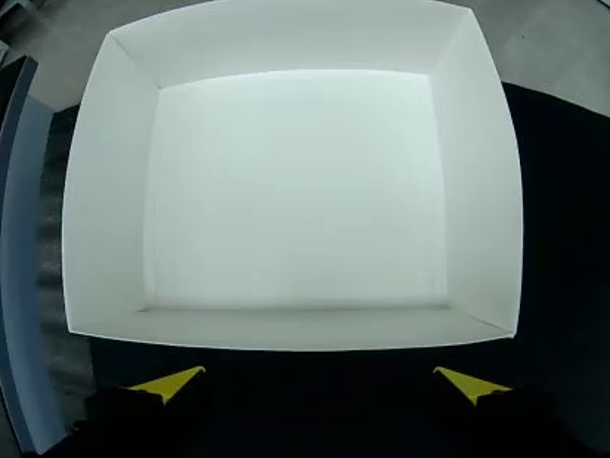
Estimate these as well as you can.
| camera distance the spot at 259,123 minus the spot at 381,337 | 138 mm |
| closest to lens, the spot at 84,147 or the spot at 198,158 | The spot at 84,147 |
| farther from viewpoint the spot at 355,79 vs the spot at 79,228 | The spot at 355,79 |
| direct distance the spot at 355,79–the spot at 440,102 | 110 mm |
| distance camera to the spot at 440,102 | 332 mm |
